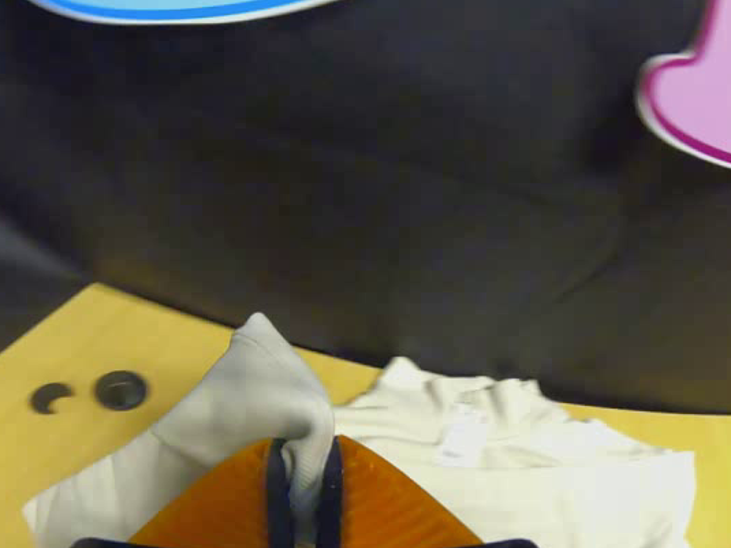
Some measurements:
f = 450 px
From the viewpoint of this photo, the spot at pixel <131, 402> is 324 mm away.
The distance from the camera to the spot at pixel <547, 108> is 201 mm.
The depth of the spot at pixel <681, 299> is 278 mm.
